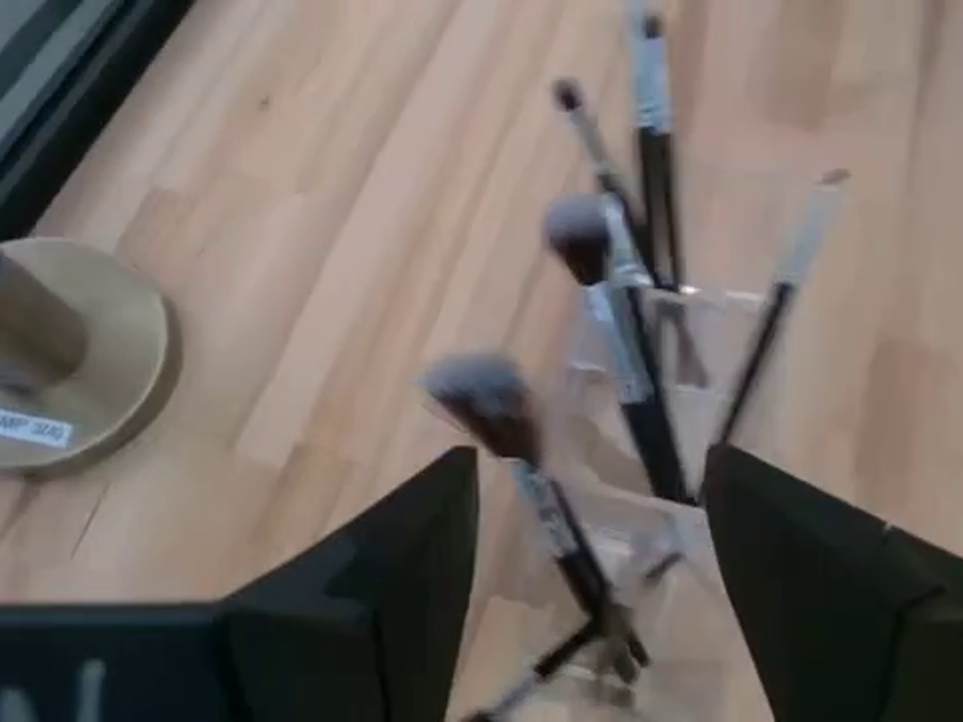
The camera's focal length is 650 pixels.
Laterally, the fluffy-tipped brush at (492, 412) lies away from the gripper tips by 2.1 centimetres to the left.
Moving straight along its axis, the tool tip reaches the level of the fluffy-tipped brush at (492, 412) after 3.8 centimetres.
